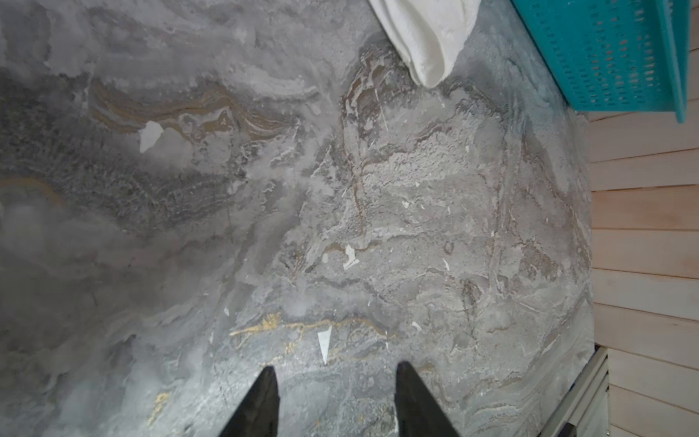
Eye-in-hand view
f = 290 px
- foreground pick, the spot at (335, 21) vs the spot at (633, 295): spot at (335, 21)
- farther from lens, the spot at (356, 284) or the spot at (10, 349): spot at (356, 284)
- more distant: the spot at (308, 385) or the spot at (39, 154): spot at (308, 385)
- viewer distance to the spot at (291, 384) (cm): 16
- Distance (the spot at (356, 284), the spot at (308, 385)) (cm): 6
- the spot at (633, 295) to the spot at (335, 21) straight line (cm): 67
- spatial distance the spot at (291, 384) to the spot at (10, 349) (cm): 11
